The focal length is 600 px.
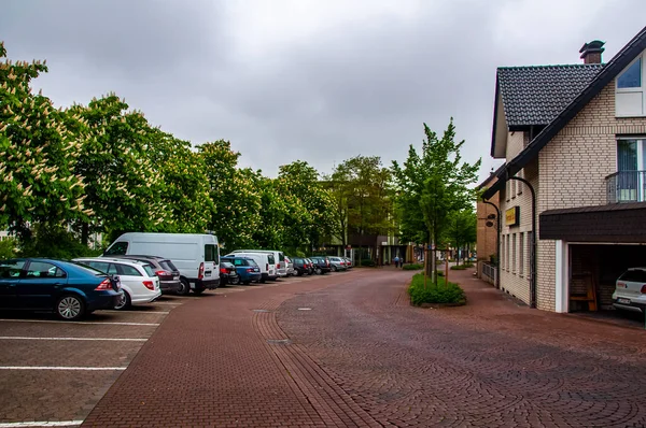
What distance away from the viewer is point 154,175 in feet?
89.6

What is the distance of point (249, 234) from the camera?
145 feet

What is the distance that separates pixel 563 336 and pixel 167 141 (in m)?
32.5

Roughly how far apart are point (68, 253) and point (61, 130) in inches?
266

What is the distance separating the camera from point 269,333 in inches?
533

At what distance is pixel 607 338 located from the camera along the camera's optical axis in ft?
41.5

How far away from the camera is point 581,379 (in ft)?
28.1

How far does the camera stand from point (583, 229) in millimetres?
15375

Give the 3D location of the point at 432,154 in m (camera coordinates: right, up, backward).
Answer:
(4.39, 2.40, -23.97)

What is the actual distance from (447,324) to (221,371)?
7.89 meters

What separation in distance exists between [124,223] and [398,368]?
19.5 meters

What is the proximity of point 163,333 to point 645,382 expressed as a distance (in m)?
9.06

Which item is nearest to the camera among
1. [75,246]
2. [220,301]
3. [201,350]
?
[201,350]

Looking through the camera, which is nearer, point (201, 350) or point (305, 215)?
point (201, 350)

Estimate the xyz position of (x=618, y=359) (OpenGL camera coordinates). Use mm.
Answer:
(5029, -2482, -10156)

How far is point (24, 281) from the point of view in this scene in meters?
14.0

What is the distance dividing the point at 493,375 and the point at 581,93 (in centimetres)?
1139

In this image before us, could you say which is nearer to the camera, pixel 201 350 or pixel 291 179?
pixel 201 350

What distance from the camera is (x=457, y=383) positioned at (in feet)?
27.1

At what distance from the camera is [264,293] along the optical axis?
89.1 feet

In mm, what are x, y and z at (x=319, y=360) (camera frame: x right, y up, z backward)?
(-64, -2485, -10094)

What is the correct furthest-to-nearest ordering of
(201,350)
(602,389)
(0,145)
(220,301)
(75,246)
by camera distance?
(75,246) → (220,301) → (0,145) → (201,350) → (602,389)

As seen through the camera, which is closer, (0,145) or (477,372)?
(477,372)
